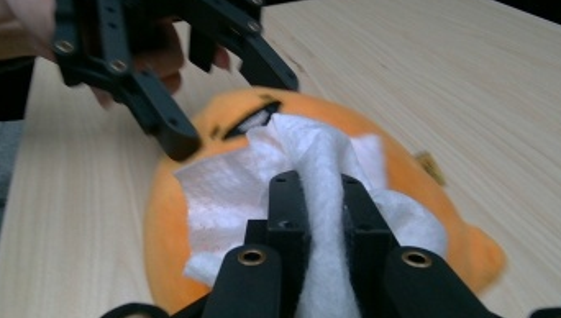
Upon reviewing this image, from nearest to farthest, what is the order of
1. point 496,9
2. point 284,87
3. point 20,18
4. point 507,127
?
1. point 284,87
2. point 20,18
3. point 507,127
4. point 496,9

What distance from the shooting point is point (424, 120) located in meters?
0.301

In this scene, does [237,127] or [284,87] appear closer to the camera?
[237,127]

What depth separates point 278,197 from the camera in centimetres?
8.6

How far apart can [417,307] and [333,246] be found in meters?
0.028

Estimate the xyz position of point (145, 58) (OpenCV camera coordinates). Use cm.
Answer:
(-7.8, -5.8, 20.7)

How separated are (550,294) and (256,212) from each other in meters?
0.175

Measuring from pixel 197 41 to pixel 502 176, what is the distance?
0.735 feet

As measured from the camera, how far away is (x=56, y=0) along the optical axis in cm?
16.0

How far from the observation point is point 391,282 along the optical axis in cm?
6.2

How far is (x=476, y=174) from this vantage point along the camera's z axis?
0.251 meters

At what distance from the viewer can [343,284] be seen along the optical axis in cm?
7.5

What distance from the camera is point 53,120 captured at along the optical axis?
0.314 m

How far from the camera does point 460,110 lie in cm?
31.1

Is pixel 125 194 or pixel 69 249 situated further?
pixel 125 194

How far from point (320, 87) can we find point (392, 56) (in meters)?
0.106

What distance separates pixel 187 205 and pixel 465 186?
0.665ft

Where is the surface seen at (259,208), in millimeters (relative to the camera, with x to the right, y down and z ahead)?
(-6, 15, 103)

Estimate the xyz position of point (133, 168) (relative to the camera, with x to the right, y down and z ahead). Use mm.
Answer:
(-109, 7, 264)

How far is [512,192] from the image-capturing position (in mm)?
236

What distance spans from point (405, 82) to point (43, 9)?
0.969ft

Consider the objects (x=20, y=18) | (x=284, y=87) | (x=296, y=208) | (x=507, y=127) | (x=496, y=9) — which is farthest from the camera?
(x=496, y=9)
